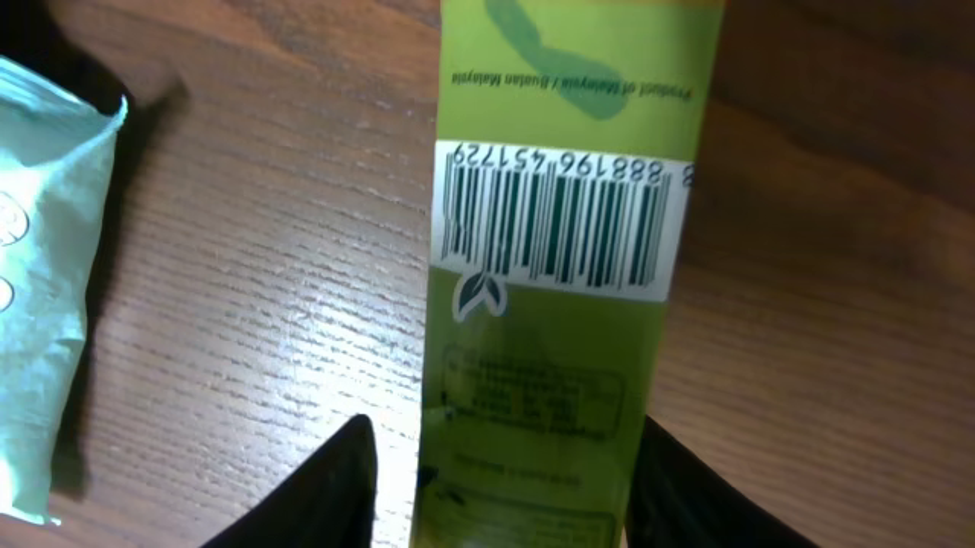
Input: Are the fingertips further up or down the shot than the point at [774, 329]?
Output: down
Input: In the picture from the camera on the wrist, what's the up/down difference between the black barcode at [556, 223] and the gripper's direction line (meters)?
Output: up by 0.050 m
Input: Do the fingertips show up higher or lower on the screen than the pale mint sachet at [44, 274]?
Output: lower
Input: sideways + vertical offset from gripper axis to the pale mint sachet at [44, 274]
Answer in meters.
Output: left by 0.106 m / up by 0.021 m
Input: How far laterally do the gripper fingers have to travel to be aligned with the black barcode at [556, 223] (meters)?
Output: right by 0.010 m
